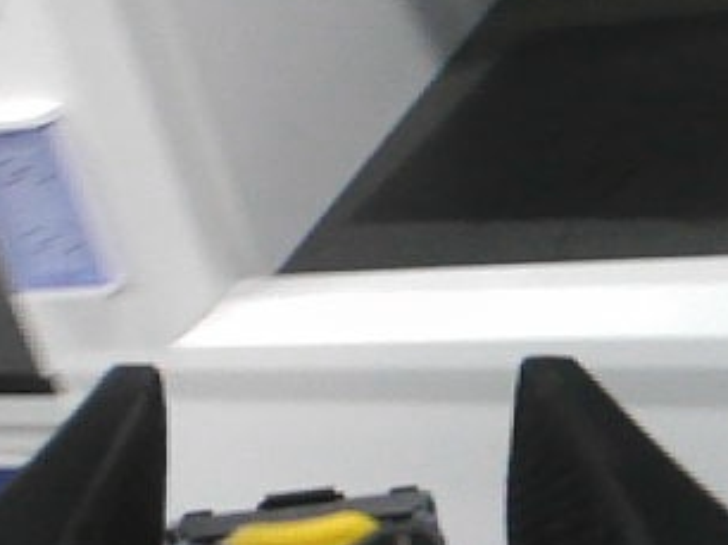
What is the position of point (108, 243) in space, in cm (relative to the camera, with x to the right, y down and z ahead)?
(-14.7, -1.6, 67.5)

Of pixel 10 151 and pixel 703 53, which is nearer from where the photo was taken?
pixel 10 151

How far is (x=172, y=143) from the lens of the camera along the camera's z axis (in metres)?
0.668

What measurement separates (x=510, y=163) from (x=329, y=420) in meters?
0.260

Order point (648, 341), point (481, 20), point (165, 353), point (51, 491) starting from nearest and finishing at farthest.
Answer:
point (51, 491), point (648, 341), point (165, 353), point (481, 20)

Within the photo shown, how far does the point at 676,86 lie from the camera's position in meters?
0.900

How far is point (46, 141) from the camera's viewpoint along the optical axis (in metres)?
0.644

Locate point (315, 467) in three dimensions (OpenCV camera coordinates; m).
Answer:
(-0.030, 0.115, 0.714)

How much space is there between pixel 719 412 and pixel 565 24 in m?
0.616

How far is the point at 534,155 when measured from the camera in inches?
33.53

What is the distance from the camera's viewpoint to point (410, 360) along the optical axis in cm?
64.0

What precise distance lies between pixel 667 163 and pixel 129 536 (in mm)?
722

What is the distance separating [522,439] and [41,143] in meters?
0.570

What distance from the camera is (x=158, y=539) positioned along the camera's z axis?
11.1cm

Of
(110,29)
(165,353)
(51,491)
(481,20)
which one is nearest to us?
(51,491)

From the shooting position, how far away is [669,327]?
22.75 inches

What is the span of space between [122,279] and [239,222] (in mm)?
87

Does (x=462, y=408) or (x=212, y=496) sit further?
(x=212, y=496)

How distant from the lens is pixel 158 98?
658 mm

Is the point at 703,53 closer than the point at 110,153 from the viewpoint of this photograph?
No

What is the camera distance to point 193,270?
69.3 centimetres

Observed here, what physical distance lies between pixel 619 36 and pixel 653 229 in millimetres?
396

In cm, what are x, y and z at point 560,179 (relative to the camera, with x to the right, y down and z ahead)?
(13.3, -6.3, 80.0)
